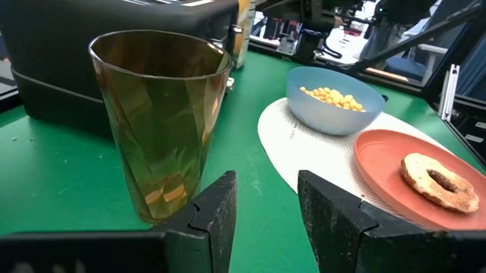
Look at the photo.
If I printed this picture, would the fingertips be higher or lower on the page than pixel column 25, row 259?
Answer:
The fingertips are higher in the picture.
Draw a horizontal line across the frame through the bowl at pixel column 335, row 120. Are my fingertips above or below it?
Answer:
In the frame, the fingertips are below the bowl at pixel column 335, row 120.
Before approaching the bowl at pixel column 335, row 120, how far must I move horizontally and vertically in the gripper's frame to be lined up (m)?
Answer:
The sideways and vertical offset from the gripper's axis to the bowl at pixel column 335, row 120 is 0.127 m right and 0.047 m down.
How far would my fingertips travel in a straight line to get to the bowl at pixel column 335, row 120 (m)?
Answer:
roughly 0.301 m
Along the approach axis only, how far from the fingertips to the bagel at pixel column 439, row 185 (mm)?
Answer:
Around 198 mm forward.
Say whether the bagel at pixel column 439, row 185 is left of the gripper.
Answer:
No
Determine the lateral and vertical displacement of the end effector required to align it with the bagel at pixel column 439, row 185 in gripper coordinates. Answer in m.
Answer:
It's 0.257 m right and 0.120 m down in the gripper's frame.
